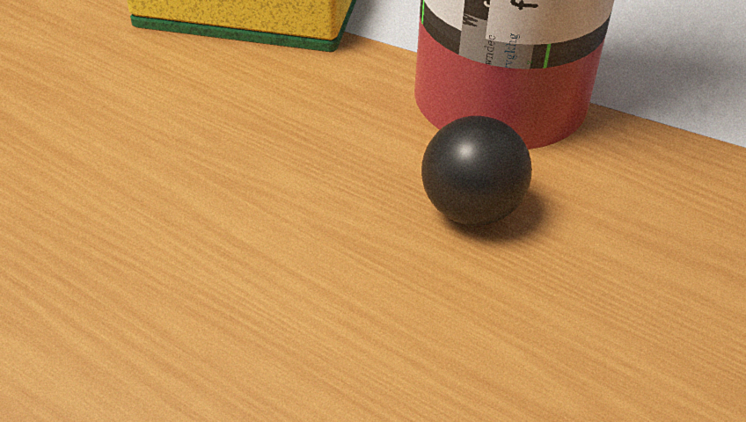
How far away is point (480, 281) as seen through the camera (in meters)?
0.306

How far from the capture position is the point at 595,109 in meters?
0.379

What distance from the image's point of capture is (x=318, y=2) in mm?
388

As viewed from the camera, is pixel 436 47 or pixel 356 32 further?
pixel 356 32

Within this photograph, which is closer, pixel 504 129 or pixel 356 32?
pixel 504 129

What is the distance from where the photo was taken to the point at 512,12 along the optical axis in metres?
0.314

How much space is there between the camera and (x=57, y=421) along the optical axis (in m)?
0.262

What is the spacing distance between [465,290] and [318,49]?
155mm

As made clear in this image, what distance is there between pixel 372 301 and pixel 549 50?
115mm

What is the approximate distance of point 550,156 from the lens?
0.356 m

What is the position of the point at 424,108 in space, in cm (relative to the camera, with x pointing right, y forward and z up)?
(2.2, 37.1, 4.3)

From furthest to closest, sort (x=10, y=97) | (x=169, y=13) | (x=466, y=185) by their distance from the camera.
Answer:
(x=169, y=13) > (x=10, y=97) > (x=466, y=185)

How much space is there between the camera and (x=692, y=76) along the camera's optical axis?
0.398 m

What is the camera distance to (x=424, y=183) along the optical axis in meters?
0.315

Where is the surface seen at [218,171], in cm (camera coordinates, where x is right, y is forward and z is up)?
(-6.1, 34.5, 1.5)

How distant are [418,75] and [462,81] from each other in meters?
0.032

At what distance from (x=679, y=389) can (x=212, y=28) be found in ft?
0.849
